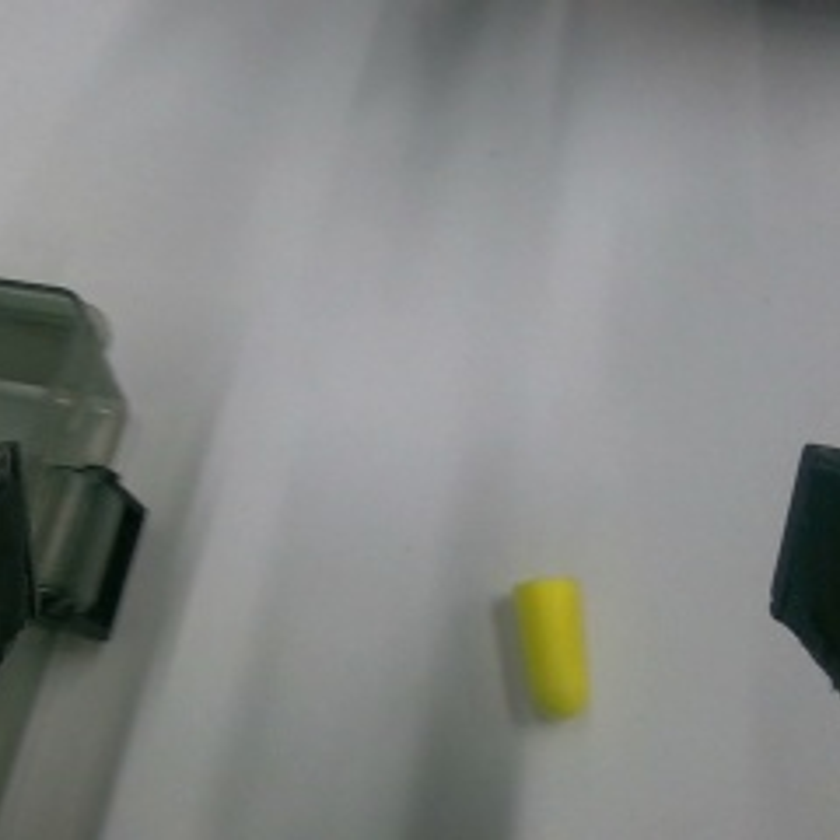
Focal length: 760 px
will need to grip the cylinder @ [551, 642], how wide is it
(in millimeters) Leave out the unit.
11
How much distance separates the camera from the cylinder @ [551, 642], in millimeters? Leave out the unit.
139
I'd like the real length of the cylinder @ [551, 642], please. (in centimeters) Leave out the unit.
2.4
